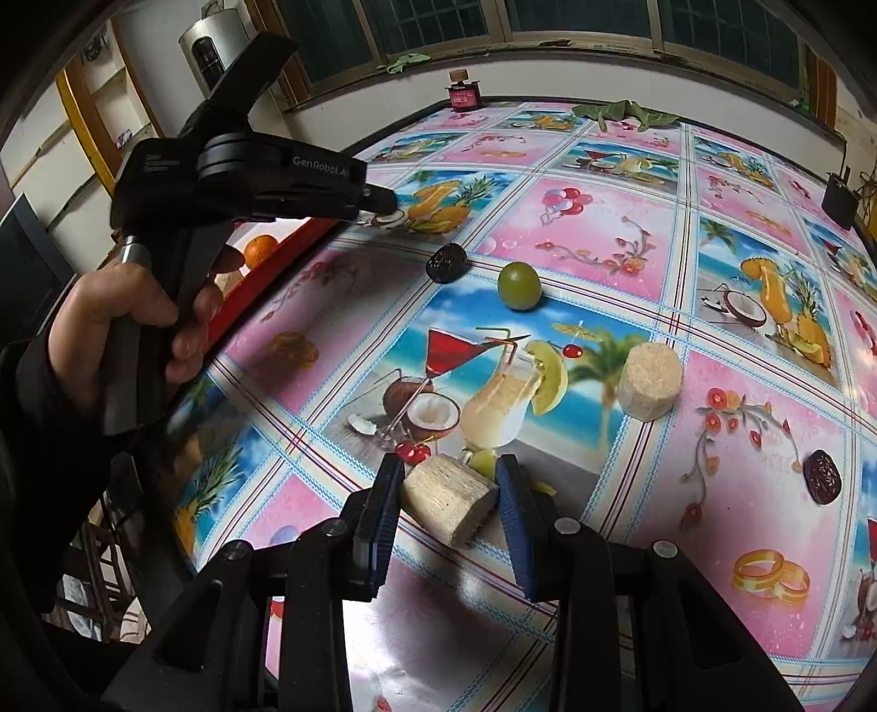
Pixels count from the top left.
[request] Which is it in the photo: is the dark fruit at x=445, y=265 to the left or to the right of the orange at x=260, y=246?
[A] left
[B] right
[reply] B
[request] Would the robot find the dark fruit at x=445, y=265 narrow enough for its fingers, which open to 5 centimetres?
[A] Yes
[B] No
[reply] A
